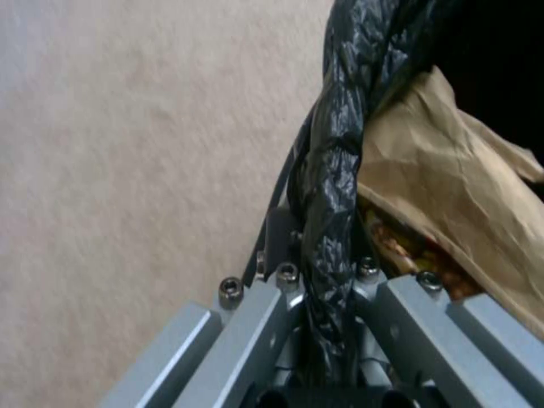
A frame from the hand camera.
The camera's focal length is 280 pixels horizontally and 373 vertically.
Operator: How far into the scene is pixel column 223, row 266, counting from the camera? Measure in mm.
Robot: about 346 mm
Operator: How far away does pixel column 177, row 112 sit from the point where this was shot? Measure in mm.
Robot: about 446 mm
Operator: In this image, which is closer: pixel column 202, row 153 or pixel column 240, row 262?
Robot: pixel column 240, row 262
